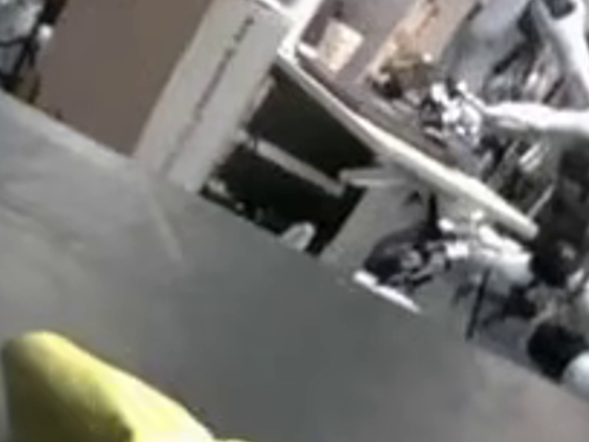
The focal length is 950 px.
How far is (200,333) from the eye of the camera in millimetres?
427

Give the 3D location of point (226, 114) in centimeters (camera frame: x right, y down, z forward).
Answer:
(-9.3, -13.8, 126.9)

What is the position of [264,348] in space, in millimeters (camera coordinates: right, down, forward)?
(-15, 61, 457)

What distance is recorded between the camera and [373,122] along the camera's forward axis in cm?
161.2

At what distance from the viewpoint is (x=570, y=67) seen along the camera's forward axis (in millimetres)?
2994

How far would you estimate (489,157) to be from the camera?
321.2 cm

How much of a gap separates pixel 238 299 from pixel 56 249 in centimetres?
11.6

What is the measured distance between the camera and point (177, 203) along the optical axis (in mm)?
576

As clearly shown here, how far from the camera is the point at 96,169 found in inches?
21.44

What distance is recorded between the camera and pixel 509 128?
9.527 ft

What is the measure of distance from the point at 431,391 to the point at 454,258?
6.196 ft

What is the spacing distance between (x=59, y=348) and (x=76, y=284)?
0.434 feet

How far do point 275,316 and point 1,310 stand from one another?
0.199 meters

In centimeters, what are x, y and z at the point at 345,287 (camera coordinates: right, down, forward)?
(3.0, 4.4, 63.9)

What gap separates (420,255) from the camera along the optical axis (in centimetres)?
239.8

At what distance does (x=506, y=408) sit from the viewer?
0.613 m

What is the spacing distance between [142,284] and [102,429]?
0.630ft

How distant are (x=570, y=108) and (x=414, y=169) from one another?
1630mm
